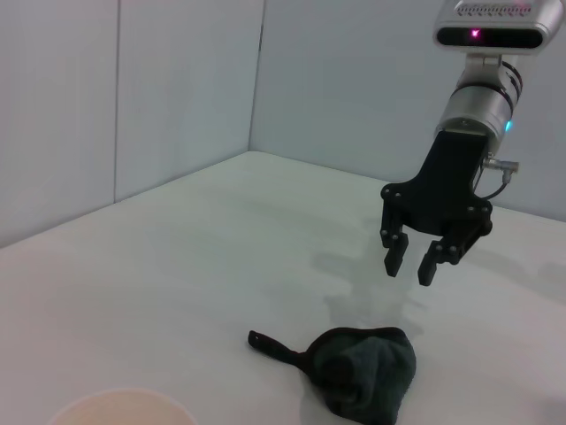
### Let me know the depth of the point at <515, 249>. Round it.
28 inches

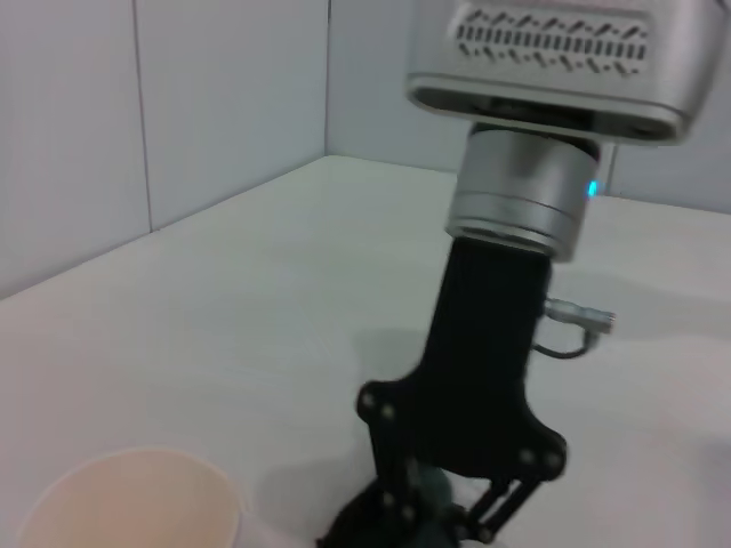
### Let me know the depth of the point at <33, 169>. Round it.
21 inches

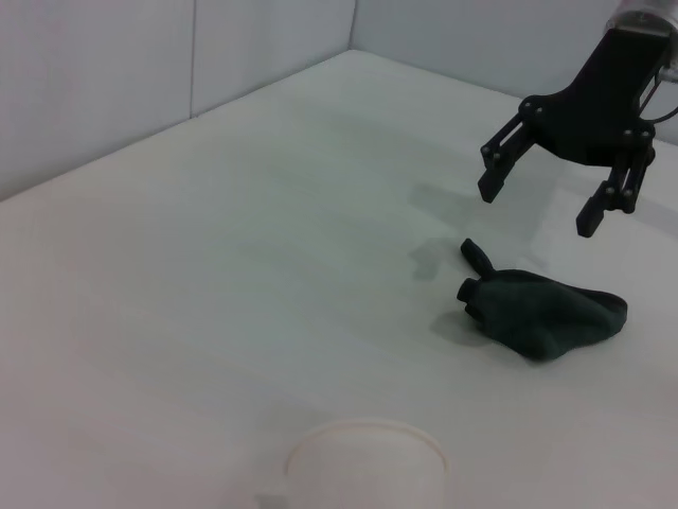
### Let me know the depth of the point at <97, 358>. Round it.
14 inches

